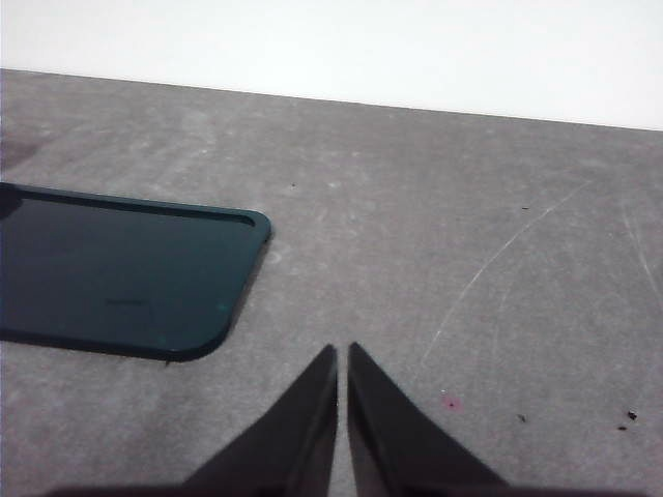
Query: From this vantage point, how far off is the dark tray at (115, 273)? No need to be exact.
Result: ~319 mm
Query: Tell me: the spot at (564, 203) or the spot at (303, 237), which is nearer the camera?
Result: the spot at (303, 237)
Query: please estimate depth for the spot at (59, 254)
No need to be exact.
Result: ~333 mm
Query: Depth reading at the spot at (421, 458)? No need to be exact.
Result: ~72 mm
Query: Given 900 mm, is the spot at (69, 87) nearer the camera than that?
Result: yes
